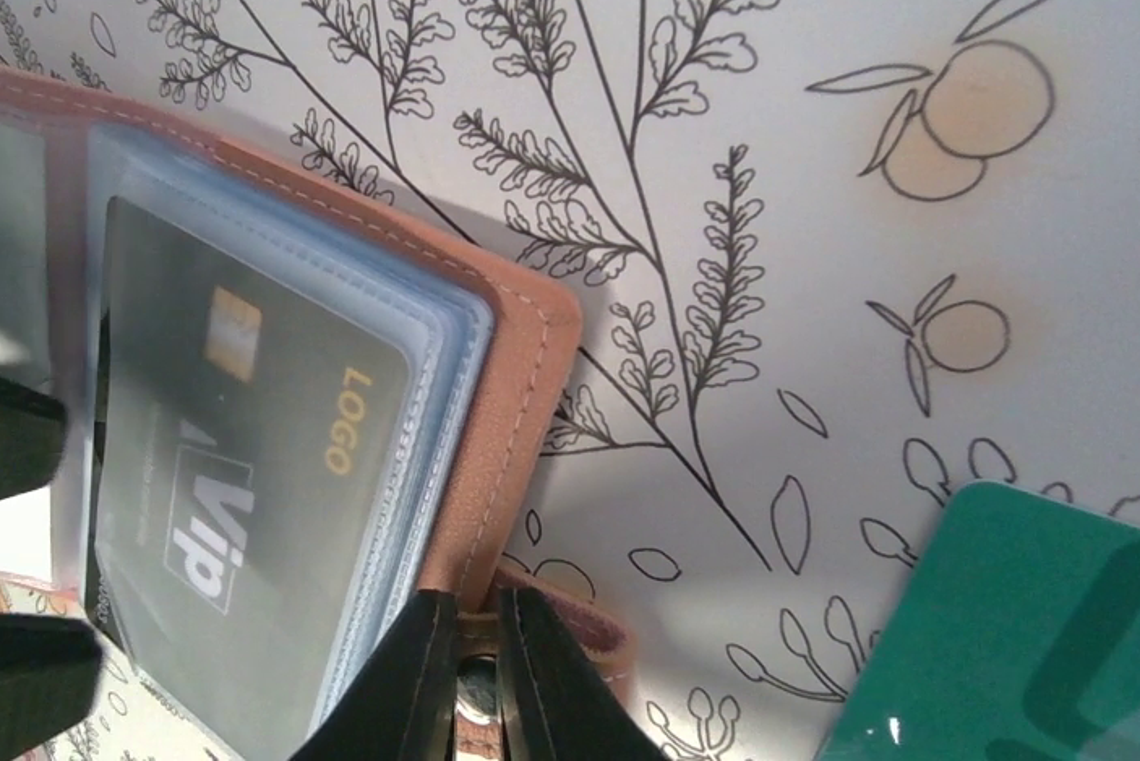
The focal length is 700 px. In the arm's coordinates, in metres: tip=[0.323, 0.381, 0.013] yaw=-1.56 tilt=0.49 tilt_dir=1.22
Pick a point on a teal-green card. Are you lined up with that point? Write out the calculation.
Teal-green card: pixel (1012, 670)
Going straight down, the gripper lands at: (487, 625)
Error right in the image ≈ 0.058 m
Error up in the image ≈ 0.010 m, after correcting for the viewing angle (in raw pixels, the point is below the landing spot)
Image right, in the arm's axes = (cos(yaw), sin(yaw)) = (cos(-1.56), sin(-1.56)) = (0.011, -1.000)
Image up, in the arm's axes = (-sin(yaw), cos(yaw)) = (1.000, 0.011)
Move = error right × image right + error up × image up = 0.058 × (0.011, -1.000) + 0.010 × (1.000, 0.011) = (0.011, -0.058) m
Target = tip + move = (0.323, 0.381) + (0.011, -0.058) = (0.334, 0.323) m
Distance to move = √(0.011² + (-0.058)²) = 0.059 m
Lined up (within 0.02 m)? 0.059 ≥ 0.02, so no
